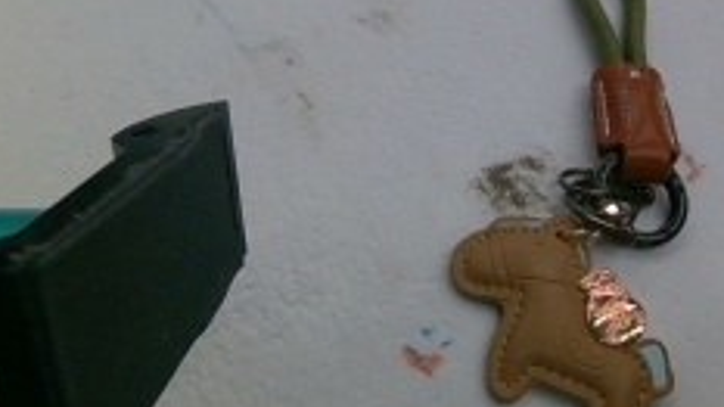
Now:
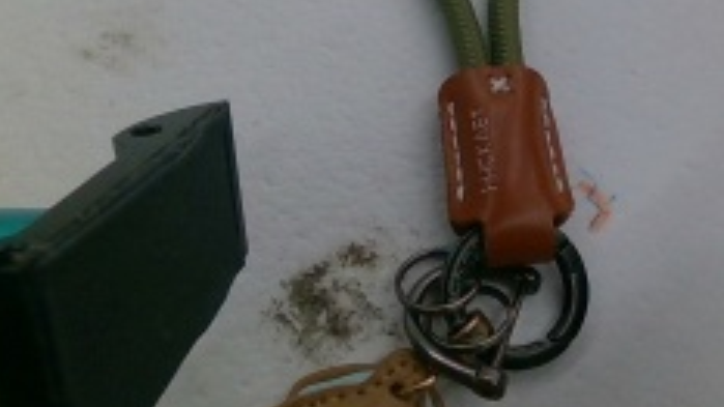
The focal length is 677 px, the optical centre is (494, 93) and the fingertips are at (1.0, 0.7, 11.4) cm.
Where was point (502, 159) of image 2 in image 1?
[636, 115]
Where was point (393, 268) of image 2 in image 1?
[554, 175]
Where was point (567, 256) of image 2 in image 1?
[675, 183]
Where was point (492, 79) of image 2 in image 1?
[630, 69]
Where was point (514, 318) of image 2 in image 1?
[638, 210]
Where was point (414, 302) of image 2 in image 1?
[573, 186]
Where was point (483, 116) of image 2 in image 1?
[624, 88]
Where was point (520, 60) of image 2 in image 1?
[646, 65]
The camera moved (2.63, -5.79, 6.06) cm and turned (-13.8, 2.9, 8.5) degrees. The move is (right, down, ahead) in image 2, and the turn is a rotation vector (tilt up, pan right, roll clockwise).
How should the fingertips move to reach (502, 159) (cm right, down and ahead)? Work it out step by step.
In image 1: (636, 115)
Lens distortion: small
Without the rotation = (636, 115) rotated by (13.8, -2.9, -8.5) degrees = (593, -68)
Disparity in y = -68 - 159 = -227 px
Pixels from centre = -68 - 93 = -161 px
Depth = (focal length * move down - pixels from centre * move ahead) / disparity = (677 * (-5.79) - (-161) * 6.06) / (-227) = (-3919.83 - (-975.66)) / (-227) = -2944.17 / (-227) = 13.0 cm
Right of the camera = (x - centre x) * depth / focal length = (502 - 494) * 13.0 / 677 = 0.2 cm
Down from the camera = (y - centre y) * depth / focal length = (159 - 93) * 13.0 / 677 = 1.3 cm
Offset = (right, down, depth) - fingertips = (0.2, 1.3, 13.0) - (1.0, 0.7, 11.4) = (-0.8, 0.6, 1.6) cm
Is that point where the fingertips would close? maybe
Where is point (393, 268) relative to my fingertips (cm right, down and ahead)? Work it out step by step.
In image 1: (554, 175)
Lens distortion: small
Without the rotation = (554, 175) rotated by (13.8, -2.9, -8.5) degrees = (519, 4)
Disparity in y = 4 - 268 = -264 px
Pixels from centre = 4 - 93 = -89 px
Depth = (focal length * move down - pixels from centre * move ahead) / disparity = (677 * (-5.79) - (-89) * 6.06) / (-264) = (-3919.83 - (-539.34)) / (-264) = -3380.49 / (-264) = 12.8 cm
Right of the camera = (x - centre x) * depth / focal length = (393 - 494) * 12.8 / 677 = -1.9 cm
Down from the camera = (y - centre y) * depth / focal length = (268 - 93) * 12.8 / 677 = 3.3 cm
Offset = (right, down, depth) - fingertips = (-1.9, 3.3, 12.8) - (1.0, 0.7, 11.4) = (-2.9, 2.6, 1.4) cm
Is that point where the fingertips would close? no
